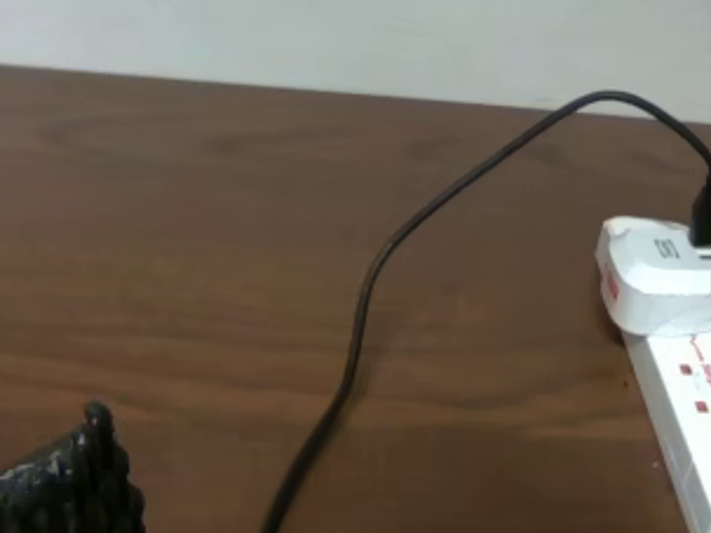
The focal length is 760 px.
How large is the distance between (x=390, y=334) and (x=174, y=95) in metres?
0.316

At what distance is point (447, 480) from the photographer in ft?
0.989

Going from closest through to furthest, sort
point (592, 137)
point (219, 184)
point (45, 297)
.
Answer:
1. point (45, 297)
2. point (219, 184)
3. point (592, 137)

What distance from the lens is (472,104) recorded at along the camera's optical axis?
0.600 m

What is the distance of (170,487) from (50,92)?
1.277 ft

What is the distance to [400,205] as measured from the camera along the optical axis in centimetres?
47.0

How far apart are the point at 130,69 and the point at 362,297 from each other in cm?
34.0

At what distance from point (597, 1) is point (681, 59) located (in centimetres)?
8.7

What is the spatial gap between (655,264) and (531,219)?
14.1 centimetres

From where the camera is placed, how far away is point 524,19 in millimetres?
562

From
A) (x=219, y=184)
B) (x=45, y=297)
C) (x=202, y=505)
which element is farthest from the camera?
(x=219, y=184)

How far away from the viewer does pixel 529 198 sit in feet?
1.575

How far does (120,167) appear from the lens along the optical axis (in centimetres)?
50.3

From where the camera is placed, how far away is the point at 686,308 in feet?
1.048

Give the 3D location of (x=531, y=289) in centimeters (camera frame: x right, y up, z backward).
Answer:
(9.4, -1.3, -40.0)

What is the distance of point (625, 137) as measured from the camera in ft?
1.828

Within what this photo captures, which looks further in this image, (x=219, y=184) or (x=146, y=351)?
(x=219, y=184)

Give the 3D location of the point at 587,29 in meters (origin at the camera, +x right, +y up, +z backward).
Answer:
(0.180, 0.184, -0.561)

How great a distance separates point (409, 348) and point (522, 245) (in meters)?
0.111

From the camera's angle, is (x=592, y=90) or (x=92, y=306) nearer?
(x=92, y=306)

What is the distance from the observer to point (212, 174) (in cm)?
49.7

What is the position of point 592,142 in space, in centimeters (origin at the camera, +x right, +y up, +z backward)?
(17.8, 9.3, -54.8)

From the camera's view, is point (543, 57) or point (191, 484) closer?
point (191, 484)
